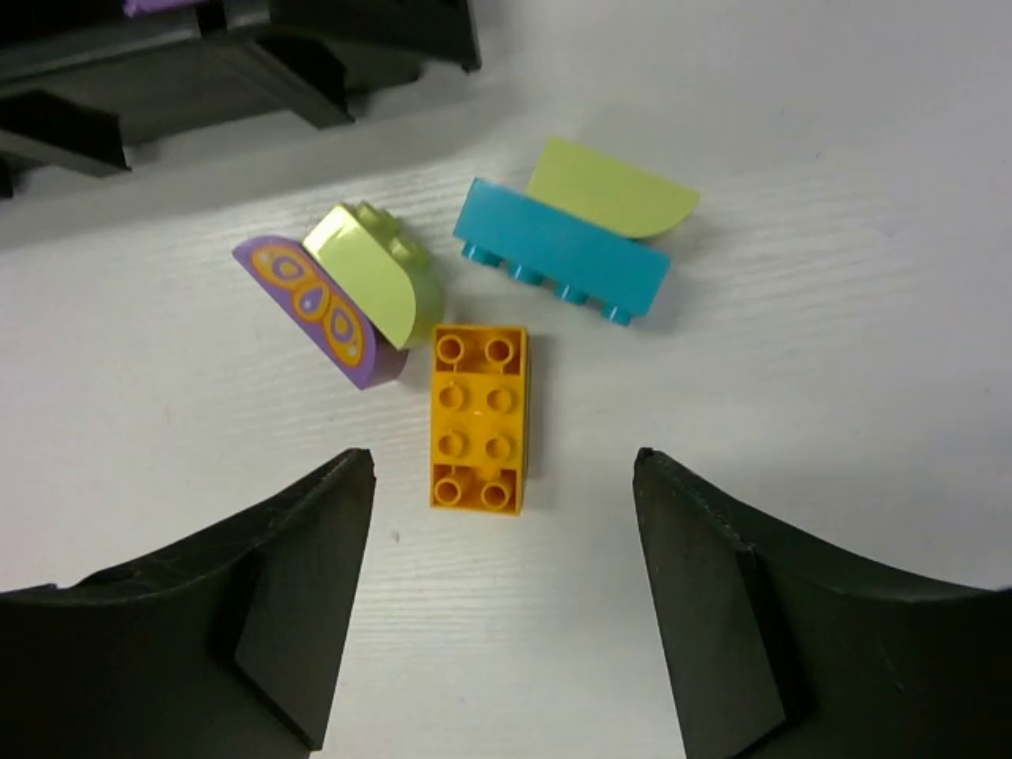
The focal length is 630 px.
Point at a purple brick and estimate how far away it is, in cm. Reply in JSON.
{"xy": [275, 261], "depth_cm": 19.8}
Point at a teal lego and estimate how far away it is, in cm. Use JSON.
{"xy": [546, 244], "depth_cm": 18.3}
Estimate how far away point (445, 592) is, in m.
0.233
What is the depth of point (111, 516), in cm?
25.8
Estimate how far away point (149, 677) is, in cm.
6.0
